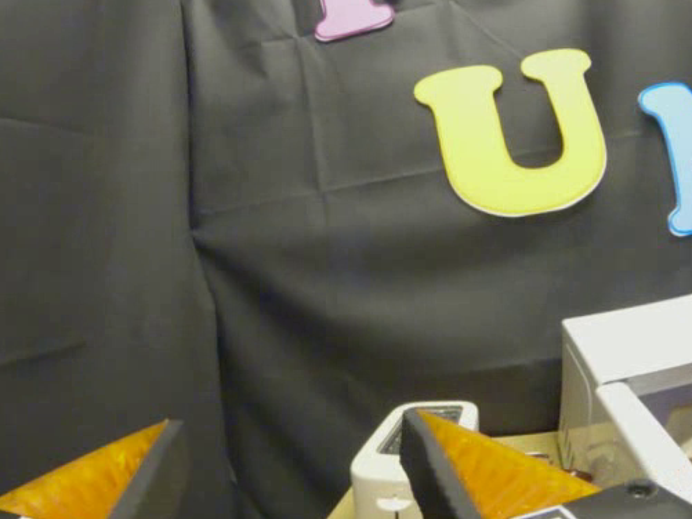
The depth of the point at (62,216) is 22.8 in.
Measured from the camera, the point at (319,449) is 34.1 in away.
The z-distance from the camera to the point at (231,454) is 35.8 in.
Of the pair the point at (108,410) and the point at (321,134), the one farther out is the point at (321,134).
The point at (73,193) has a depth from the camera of 23.7 in.
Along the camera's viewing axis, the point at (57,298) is 21.6 in out.
